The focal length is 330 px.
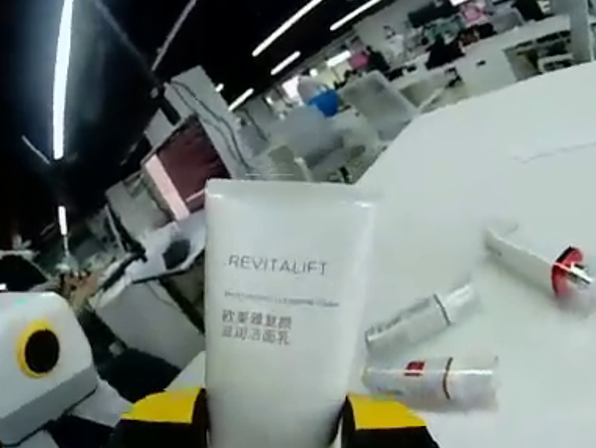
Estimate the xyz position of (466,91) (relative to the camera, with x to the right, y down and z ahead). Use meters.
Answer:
(1.188, -0.923, 1.967)

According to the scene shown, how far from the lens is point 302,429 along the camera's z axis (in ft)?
0.304

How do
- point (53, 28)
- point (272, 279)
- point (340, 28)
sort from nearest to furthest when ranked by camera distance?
point (272, 279)
point (53, 28)
point (340, 28)

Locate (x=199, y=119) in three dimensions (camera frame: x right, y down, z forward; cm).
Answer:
(-21.8, -23.8, 70.2)

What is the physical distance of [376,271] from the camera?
45.5cm

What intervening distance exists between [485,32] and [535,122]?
14.897 ft

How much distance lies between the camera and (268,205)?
0.094 m

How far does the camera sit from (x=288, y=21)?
460.4 centimetres

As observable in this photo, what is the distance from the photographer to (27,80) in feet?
6.474

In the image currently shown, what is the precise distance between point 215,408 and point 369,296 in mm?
342

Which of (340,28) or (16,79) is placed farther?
(340,28)

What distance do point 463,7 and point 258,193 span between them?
5332 mm

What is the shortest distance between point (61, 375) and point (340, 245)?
146 mm

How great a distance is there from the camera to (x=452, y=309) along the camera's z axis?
28.5 centimetres

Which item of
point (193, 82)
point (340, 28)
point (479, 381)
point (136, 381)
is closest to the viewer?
point (479, 381)

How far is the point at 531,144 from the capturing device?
478 millimetres

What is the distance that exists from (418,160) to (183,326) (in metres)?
1.531

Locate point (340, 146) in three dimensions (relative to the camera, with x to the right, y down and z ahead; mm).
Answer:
(368, -663, 2782)

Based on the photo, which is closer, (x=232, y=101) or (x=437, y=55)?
(x=437, y=55)

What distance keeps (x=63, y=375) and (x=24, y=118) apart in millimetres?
3588

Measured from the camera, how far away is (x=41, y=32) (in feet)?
5.434

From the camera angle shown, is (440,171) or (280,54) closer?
(440,171)

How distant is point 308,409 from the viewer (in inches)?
3.69
